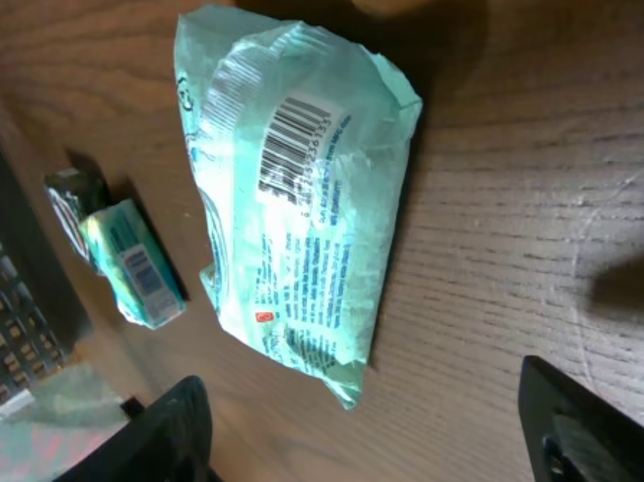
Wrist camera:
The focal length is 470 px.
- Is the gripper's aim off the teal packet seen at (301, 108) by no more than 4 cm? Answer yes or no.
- no
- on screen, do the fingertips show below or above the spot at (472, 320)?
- below
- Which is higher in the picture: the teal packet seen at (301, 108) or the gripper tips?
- the teal packet seen at (301, 108)
